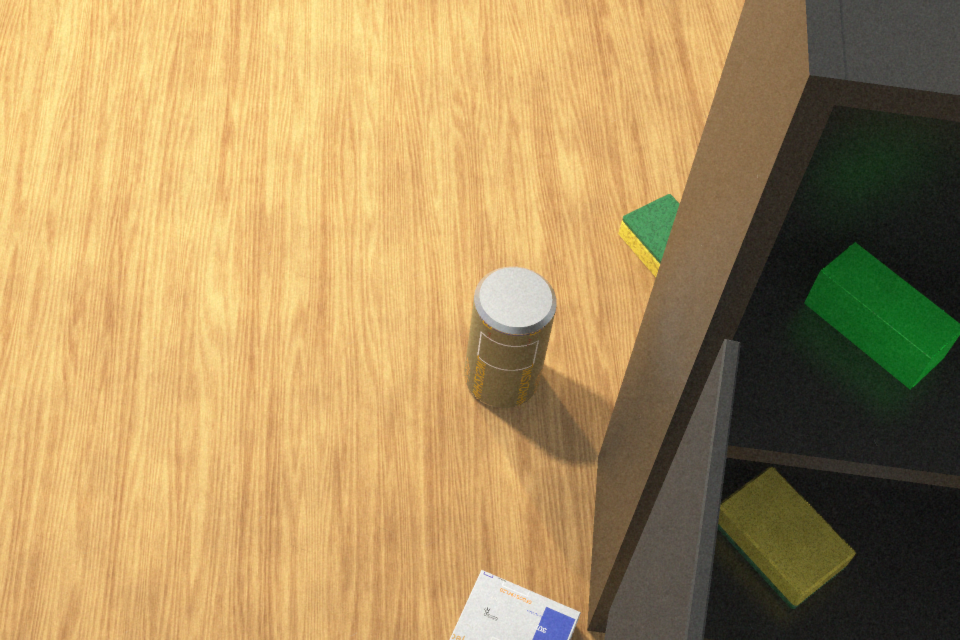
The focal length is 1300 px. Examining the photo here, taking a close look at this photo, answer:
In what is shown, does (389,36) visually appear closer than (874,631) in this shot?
No

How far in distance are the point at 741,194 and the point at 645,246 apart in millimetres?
577

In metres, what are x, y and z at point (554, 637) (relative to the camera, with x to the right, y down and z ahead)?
(0.056, 0.238, 0.974)

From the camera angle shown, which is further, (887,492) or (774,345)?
(887,492)

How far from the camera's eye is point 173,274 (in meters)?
1.166

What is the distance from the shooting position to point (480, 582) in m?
0.994

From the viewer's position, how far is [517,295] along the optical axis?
3.387 ft

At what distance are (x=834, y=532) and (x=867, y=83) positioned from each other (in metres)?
0.586

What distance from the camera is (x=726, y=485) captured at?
3.522ft

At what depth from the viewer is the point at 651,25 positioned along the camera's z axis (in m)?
1.397

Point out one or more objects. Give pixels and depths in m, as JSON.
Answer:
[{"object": "sponge", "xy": [783, 537], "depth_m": 1.018}]

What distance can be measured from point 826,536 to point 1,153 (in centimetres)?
82.0

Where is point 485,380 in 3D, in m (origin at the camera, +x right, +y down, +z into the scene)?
(0.005, 0.050, 1.083)

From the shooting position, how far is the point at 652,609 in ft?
2.206

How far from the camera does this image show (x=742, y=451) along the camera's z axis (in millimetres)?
760

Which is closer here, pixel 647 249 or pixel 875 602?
pixel 875 602

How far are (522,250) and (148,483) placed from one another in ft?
1.309

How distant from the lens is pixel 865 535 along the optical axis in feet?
3.470
